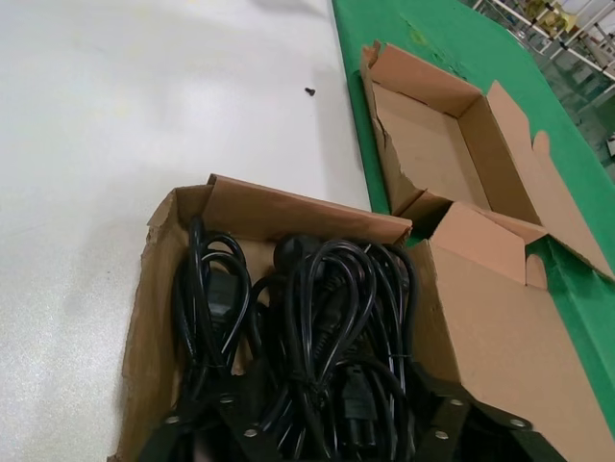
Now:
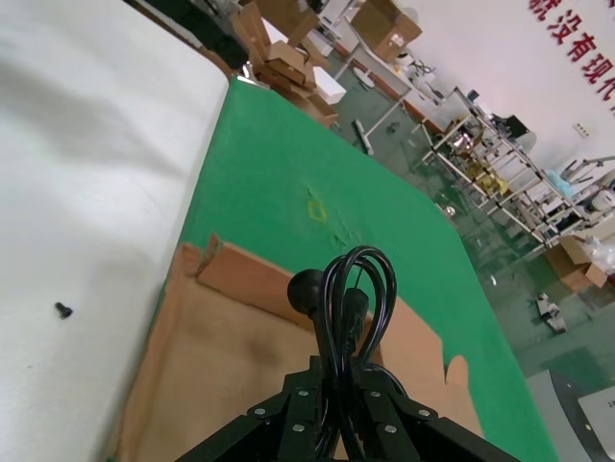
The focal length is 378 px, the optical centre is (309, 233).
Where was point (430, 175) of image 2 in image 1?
hidden
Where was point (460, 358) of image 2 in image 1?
[543, 134]
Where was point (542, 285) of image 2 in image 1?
[613, 127]
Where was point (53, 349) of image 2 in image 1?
[316, 109]
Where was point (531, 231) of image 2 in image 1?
[603, 70]
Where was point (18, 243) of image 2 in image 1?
[272, 58]
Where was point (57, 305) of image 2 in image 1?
[306, 89]
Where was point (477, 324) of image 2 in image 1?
[553, 119]
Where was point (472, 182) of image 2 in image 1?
[532, 24]
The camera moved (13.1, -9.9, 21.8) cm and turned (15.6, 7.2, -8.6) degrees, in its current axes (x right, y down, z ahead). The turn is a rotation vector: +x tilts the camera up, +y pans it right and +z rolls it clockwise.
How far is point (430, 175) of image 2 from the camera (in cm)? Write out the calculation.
In image 1: hidden, so can't triangulate
Depth ≈ 406.3 cm
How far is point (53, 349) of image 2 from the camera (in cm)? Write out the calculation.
In image 1: (316, 109)
Lens distortion: small
Corrected for the turn = (316, 109) rotated by (-15.6, -7.2, 8.6) degrees = (279, 214)
Parallax in x = 279 − 53 = 226 px
Pixels from centre = 279 − 309 = -30 px
Depth = (focal length × move right − pixels from centre × move ahead) ÷ parallax = (378 × 13.1 − (-30) × 21.8) ÷ 226 = (4951.8 − (-654)) ÷ 226 = 5605.8 ÷ 226 = 24.8 cm
